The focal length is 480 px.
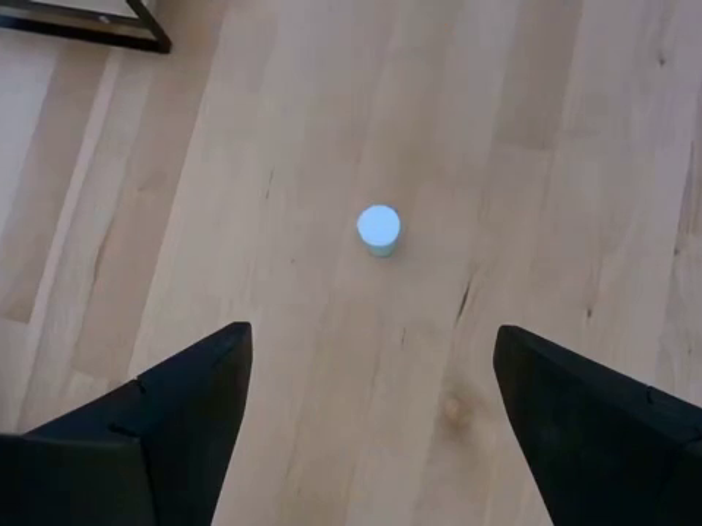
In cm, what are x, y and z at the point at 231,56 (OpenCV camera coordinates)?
(-10.0, -17.3, 39.1)

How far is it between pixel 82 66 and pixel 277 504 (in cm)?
39.6

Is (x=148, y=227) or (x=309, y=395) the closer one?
(x=309, y=395)

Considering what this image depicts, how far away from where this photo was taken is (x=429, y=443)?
1.112 ft

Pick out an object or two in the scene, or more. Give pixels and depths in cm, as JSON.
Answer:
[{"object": "pale green bottle", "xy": [379, 230], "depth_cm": 30.1}]

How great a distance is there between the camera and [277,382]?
353 millimetres

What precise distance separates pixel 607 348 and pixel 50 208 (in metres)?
0.45

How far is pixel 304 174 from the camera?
1.223 ft

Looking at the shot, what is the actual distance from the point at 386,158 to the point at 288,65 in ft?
0.37

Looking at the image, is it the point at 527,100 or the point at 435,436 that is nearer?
the point at 435,436

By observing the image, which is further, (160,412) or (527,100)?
(527,100)

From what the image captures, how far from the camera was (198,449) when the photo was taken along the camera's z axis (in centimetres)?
7.6

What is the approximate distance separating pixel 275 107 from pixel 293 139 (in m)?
0.03

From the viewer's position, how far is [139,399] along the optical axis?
68mm

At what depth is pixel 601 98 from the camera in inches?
14.31

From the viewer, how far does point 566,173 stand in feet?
1.17

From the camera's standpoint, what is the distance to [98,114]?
39.3 centimetres

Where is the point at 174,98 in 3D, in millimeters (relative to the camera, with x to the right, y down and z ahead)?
(-148, -138, 390)
